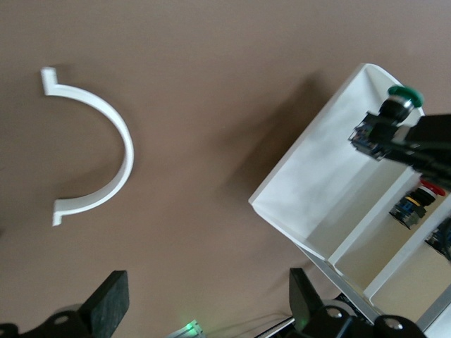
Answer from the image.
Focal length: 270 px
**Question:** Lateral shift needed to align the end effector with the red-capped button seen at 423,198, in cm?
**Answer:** Right 30.7 centimeters.

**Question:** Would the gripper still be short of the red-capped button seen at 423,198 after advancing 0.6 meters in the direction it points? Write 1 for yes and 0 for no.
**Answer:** 0

